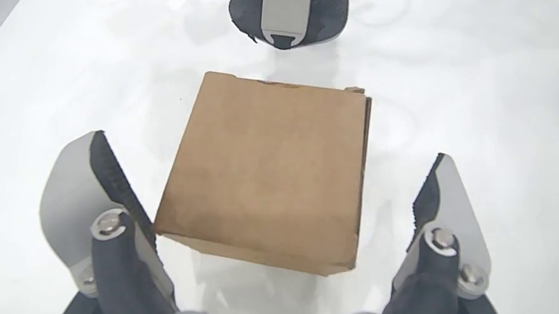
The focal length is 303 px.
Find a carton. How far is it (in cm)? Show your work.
Location: (266, 173)
Endpoints: (174, 162), (363, 184)
Size in pixels = sqrt((363 - 174)^2 + (184 - 162)^2) = 190 px
Physical size: about 7.9 cm
Distance from the camera = focal length * physical size / size in pixels = 303 * 7.9 / 190 = 12.6 cm
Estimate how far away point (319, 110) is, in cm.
13.8
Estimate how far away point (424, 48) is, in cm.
26.3
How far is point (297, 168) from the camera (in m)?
0.13
